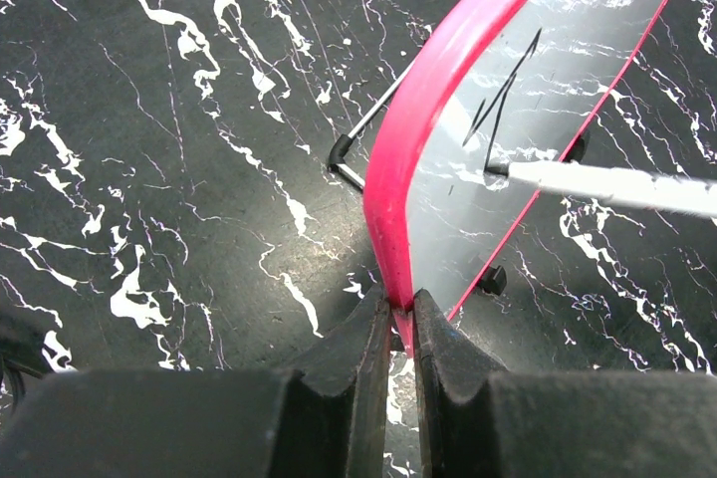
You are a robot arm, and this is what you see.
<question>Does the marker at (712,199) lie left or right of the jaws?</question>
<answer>Confirmed: right.</answer>
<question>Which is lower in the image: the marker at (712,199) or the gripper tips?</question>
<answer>In the image, the gripper tips appear lower than the marker at (712,199).</answer>
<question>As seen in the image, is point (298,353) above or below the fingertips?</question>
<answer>Point (298,353) appears below the fingertips in the image.</answer>
